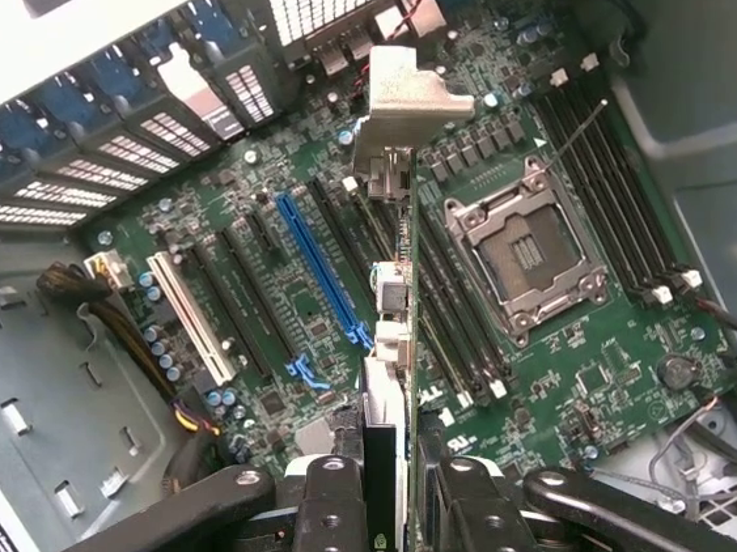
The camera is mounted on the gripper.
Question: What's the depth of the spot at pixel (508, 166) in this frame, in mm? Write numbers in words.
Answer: Three hundred fourteen millimetres

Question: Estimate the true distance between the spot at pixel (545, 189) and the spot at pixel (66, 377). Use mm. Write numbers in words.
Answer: Two hundred seventy-eight millimetres

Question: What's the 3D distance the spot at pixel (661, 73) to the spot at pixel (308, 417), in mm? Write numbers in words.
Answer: Two hundred seventy-nine millimetres

